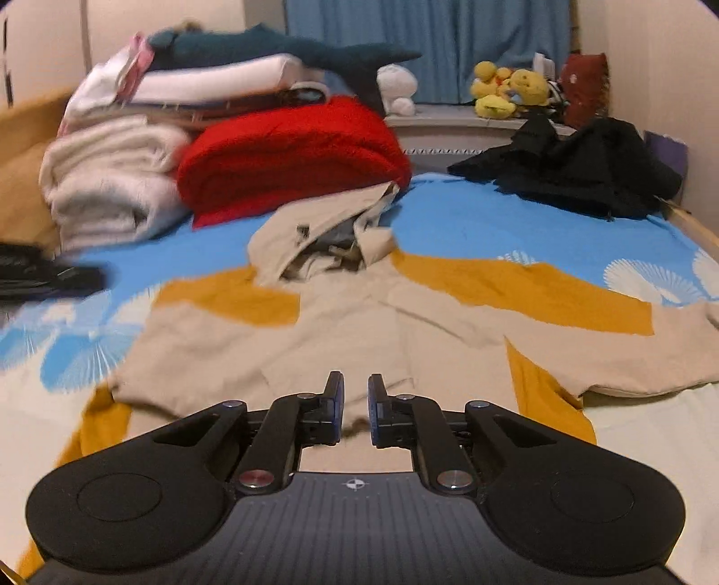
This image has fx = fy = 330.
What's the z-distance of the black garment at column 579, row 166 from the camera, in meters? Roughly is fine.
0.71 m

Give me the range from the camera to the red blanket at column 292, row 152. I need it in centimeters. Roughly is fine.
69 cm

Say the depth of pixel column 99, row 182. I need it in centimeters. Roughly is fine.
69 cm

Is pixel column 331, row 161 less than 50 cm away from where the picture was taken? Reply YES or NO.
NO

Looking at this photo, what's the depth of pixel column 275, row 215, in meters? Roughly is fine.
0.61 m

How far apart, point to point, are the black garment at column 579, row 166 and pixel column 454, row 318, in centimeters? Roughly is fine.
68 cm

